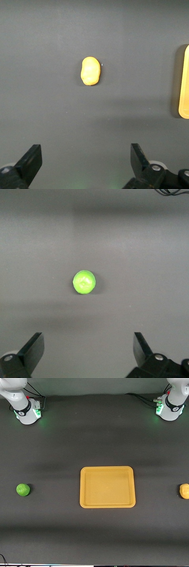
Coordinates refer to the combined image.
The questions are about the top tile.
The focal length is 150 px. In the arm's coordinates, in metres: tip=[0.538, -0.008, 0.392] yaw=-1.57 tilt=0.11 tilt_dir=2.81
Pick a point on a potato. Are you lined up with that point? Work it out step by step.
Potato: pixel (90, 71)
Where the gripper would land: (97, 92)
Gap right in the image ~ -0.020 m
Gap up in the image ~ 0.077 m
Image right, in the arm's axes = (cos(yaw), sin(yaw)) = (cos(-1.57), sin(-1.57)) = (0.001, -1.000)
Image up, in the arm's axes = (-sin(yaw), cos(yaw)) = (1.000, 0.001)
Move = gap right * image right + gap up * image up = -0.020 * (0.001, -1.000) + 0.077 * (1.000, 0.001) = (0.077, 0.020) m
Goal = tip + move = (0.538, -0.008) + (0.077, 0.020) = (0.615, 0.012) m
Distance to move = sqrt(0.077**2 + 0.020**2) = 0.080 m
Lined up (within 0.02 m)? 0.080 >= 0.02, so no
